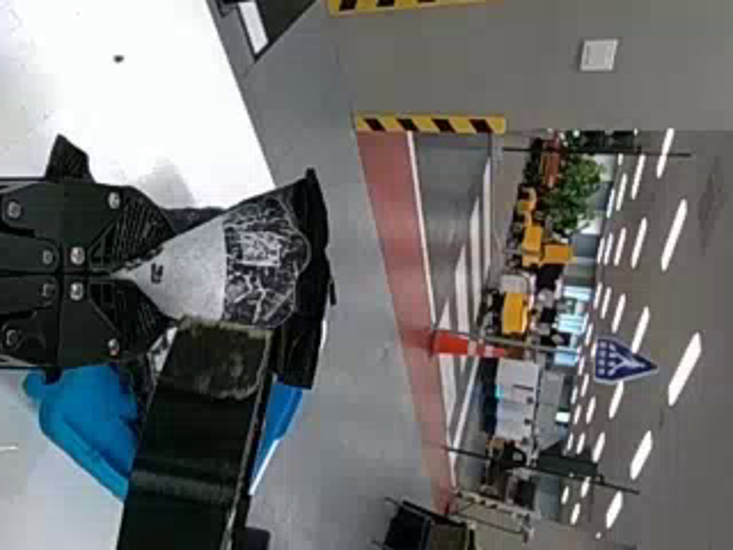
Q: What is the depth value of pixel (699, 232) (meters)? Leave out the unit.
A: 5.92
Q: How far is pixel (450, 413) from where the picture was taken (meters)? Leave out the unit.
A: 6.53
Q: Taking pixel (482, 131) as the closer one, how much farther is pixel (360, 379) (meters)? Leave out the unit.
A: 0.94
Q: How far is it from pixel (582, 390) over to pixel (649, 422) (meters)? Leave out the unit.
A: 2.55
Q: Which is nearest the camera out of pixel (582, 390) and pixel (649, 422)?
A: pixel (649, 422)
